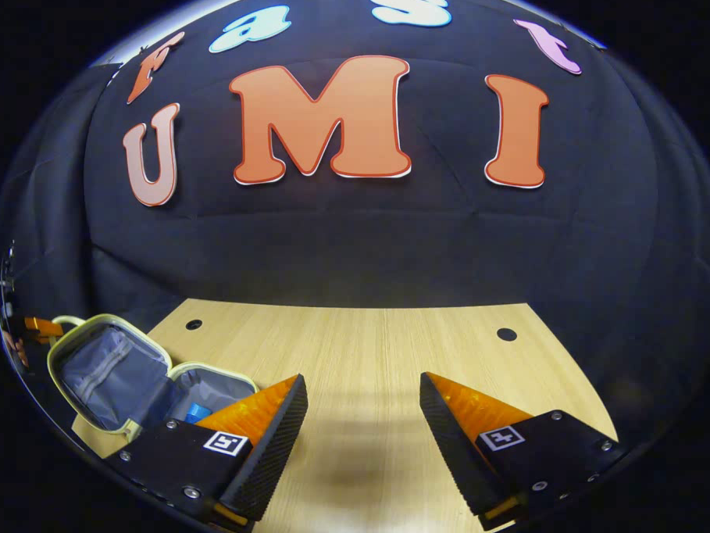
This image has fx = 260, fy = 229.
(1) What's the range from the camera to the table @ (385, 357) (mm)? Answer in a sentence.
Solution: The camera sees the table @ (385, 357) at a depth of 473 mm.
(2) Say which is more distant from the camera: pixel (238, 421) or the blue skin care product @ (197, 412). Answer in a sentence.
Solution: Of pixel (238, 421) and the blue skin care product @ (197, 412), the one with the larger depth is the blue skin care product @ (197, 412).
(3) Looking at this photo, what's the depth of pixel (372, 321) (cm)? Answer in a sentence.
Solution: The estimated depth of pixel (372, 321) from the camera is 58.4 cm.
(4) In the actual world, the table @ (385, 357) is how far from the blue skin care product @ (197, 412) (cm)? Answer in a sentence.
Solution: The real-world distance between the table @ (385, 357) and the blue skin care product @ (197, 412) is approximately 38.5 cm.
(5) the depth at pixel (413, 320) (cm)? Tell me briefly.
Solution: Looking through the camera, pixel (413, 320) is about 58.2 cm away.
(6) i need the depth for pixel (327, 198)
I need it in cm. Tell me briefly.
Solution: Pixel (327, 198) lies at roughly 46.4 cm from the camera.
